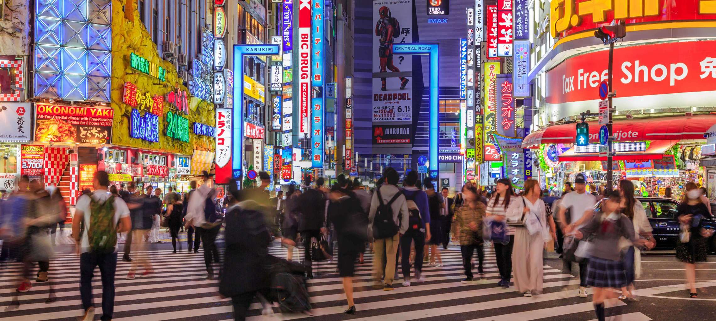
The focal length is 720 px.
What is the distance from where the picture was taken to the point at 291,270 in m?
7.51

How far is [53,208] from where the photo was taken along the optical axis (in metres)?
11.6

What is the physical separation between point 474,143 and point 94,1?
4579 centimetres

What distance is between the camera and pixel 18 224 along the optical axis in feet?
32.0

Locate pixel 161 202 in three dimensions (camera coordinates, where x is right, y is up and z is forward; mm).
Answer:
(-6140, -1318, 22406)

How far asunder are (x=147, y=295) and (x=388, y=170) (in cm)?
419

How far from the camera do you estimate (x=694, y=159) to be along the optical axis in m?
25.3

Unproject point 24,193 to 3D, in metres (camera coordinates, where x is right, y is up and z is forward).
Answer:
(-4.93, -0.48, 10.62)

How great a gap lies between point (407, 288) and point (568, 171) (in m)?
23.8

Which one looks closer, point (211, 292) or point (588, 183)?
point (211, 292)

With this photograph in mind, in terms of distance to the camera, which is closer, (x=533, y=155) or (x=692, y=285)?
(x=692, y=285)

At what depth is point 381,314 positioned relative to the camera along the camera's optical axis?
9383mm

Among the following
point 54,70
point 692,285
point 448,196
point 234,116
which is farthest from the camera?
point 234,116

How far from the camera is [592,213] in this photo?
26.7 ft

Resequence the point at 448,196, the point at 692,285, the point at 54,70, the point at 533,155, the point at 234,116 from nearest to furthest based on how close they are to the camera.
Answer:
1. the point at 692,285
2. the point at 448,196
3. the point at 54,70
4. the point at 234,116
5. the point at 533,155

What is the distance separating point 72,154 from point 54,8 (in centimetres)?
579

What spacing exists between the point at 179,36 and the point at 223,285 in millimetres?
35009

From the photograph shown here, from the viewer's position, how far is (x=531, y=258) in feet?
35.2

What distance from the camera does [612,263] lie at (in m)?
7.42

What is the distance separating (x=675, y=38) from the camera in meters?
27.0

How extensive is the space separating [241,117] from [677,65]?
19934mm

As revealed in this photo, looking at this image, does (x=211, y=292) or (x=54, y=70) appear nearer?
(x=211, y=292)

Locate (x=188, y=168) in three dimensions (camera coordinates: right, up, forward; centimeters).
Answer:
(-949, -43, 4016)
